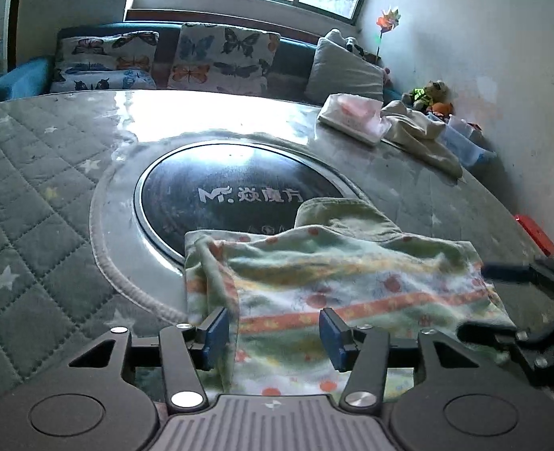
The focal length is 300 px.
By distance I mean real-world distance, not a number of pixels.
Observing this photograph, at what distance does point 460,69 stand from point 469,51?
161 mm

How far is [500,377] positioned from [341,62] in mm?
2157

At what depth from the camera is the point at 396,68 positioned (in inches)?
83.62

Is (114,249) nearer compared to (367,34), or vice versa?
(114,249)

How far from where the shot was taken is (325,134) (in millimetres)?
501

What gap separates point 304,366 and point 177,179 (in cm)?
22.4

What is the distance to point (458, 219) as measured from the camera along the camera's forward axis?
1.331 ft

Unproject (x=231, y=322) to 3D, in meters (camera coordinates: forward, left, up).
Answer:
(0.167, 0.026, -0.057)

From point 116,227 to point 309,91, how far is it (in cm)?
188.2

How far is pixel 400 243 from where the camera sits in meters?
0.28

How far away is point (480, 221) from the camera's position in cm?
43.1

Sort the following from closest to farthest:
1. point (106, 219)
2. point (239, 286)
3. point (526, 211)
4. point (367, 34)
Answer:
1. point (239, 286)
2. point (106, 219)
3. point (526, 211)
4. point (367, 34)

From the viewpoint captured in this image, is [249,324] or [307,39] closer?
[249,324]

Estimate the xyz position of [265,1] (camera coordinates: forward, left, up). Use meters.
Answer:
(2.026, 0.092, 1.925)

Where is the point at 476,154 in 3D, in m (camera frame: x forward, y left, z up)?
(1.359, -1.115, 0.414)

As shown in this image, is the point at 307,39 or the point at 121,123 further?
the point at 307,39

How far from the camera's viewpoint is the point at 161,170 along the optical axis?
0.991ft

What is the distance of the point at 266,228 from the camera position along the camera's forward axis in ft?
0.90

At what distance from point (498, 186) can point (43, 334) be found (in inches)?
79.24

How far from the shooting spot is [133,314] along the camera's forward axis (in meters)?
0.17

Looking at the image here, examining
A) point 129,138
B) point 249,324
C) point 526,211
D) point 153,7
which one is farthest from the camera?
point 153,7

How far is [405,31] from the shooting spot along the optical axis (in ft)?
6.38

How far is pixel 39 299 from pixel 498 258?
0.54m
